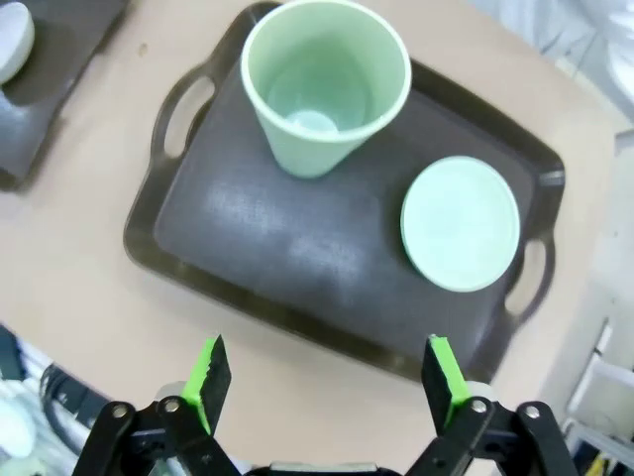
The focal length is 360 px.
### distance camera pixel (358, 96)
approximately 25.6 cm

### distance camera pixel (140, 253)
approximately 30.0 cm

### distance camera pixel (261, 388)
approximately 33.2 cm

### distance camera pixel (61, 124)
approximately 30.8 cm

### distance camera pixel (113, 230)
approximately 31.7 cm

